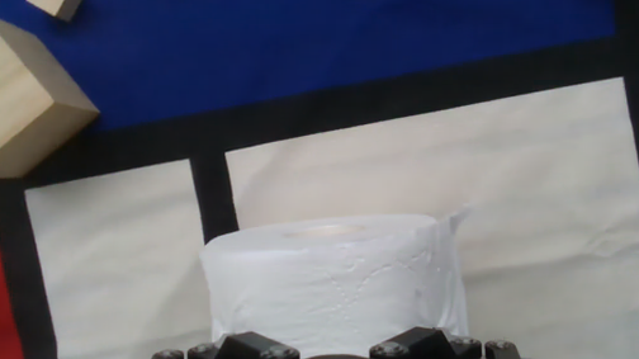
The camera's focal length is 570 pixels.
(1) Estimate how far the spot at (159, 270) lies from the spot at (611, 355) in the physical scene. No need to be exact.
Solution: About 277mm.
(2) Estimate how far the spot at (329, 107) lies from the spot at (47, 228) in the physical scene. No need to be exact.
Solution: About 180mm.
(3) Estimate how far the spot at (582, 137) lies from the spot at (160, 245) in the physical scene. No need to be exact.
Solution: About 262mm.
